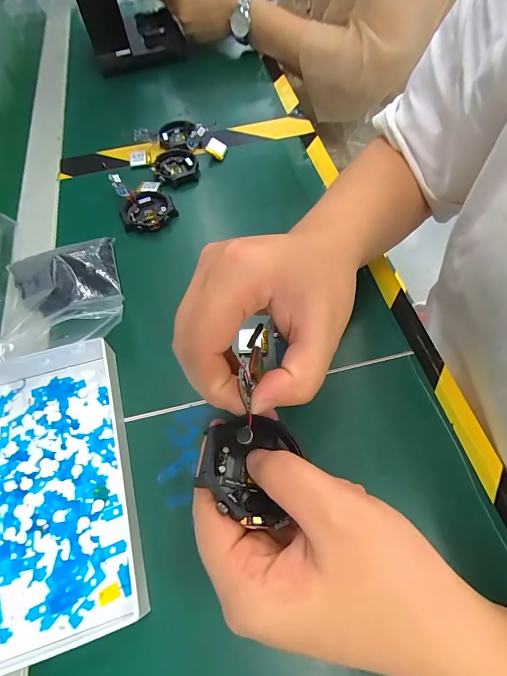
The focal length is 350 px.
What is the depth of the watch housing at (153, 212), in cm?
34.9
